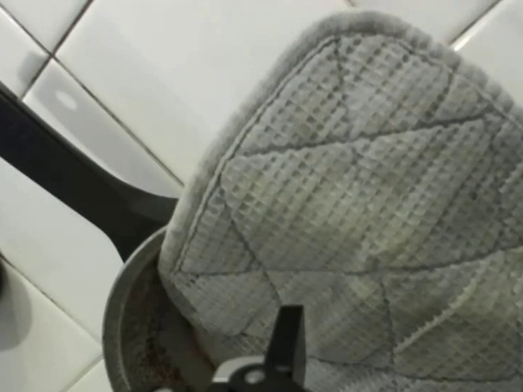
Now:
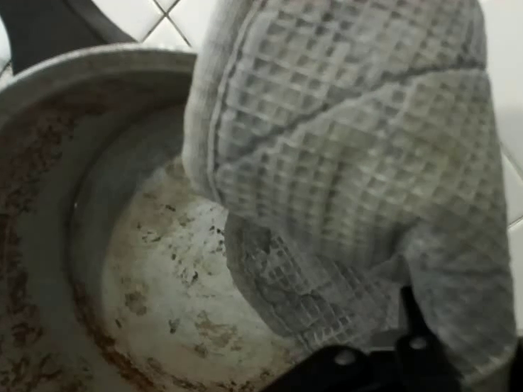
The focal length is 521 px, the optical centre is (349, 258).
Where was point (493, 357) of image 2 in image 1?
on the gripper
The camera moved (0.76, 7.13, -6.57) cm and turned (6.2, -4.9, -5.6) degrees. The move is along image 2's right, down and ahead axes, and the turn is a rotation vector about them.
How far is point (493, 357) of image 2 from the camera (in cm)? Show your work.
Same point in image 1: it moves with the camera, so can't triangulate
Estimated depth ≈ 12.3 cm
